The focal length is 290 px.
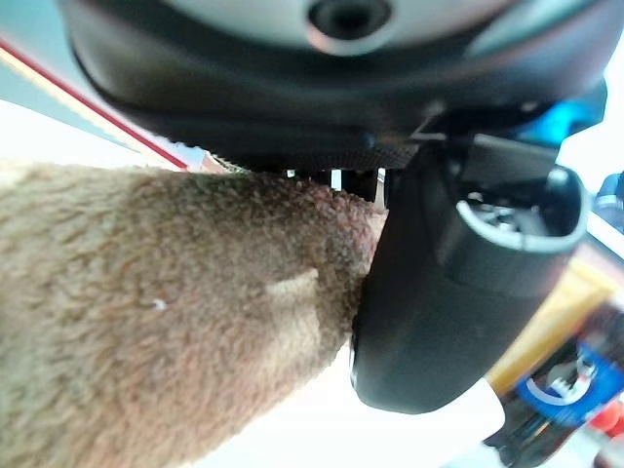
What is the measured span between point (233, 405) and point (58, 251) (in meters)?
0.044

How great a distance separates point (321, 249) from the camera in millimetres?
81

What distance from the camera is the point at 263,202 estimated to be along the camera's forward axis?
7.4 centimetres

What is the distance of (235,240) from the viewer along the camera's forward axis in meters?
0.067

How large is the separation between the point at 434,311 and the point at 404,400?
0.122ft

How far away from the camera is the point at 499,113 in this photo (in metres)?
0.051

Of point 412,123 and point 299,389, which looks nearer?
point 412,123

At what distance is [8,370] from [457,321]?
0.076 m

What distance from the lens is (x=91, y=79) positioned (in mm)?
53

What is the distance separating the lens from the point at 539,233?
0.172 feet

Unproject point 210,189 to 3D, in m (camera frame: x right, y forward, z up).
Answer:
(-0.027, 0.067, 0.013)

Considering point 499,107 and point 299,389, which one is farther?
point 299,389

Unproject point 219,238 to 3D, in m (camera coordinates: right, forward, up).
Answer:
(-0.023, 0.065, 0.002)

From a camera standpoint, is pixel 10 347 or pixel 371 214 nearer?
pixel 10 347

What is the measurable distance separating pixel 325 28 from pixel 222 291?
0.050 m

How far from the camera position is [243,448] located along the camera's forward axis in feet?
0.332

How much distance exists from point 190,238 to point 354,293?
46 mm

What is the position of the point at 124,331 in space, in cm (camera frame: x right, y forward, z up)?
(-3.5, 5.1, -1.5)

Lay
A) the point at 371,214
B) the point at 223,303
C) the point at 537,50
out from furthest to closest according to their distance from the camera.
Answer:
the point at 371,214, the point at 223,303, the point at 537,50

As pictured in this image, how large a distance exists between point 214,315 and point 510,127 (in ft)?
0.217

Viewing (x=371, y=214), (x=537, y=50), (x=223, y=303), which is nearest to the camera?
(x=537, y=50)

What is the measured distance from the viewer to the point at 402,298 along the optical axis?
0.067 metres

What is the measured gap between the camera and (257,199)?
2.89 inches
